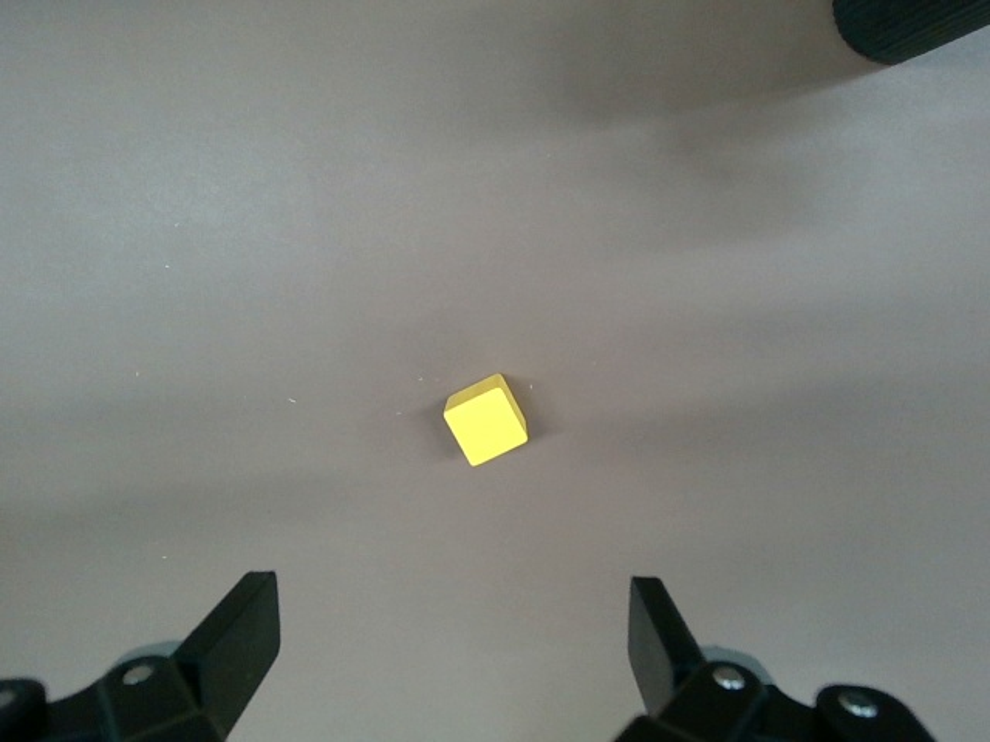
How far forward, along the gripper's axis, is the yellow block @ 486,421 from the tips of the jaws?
The yellow block @ 486,421: 291mm.
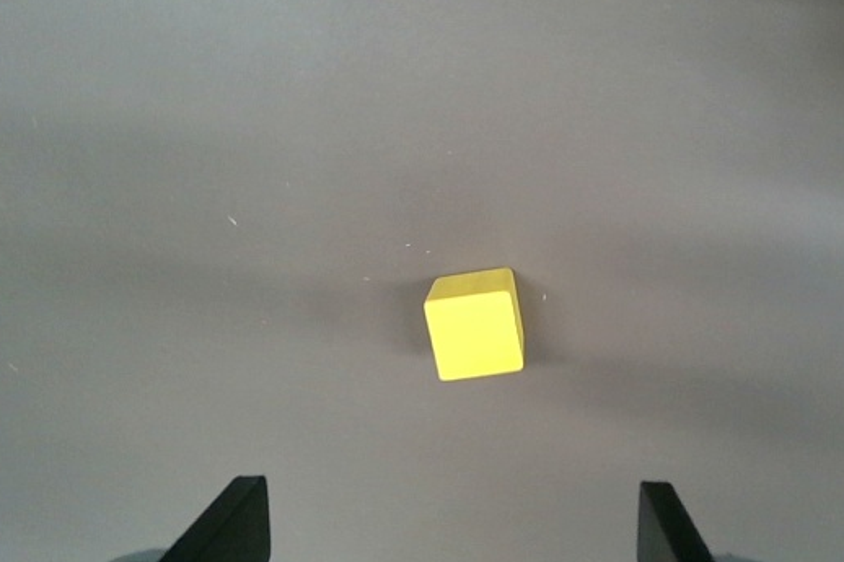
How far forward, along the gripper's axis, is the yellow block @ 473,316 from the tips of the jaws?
The yellow block @ 473,316: 188mm.
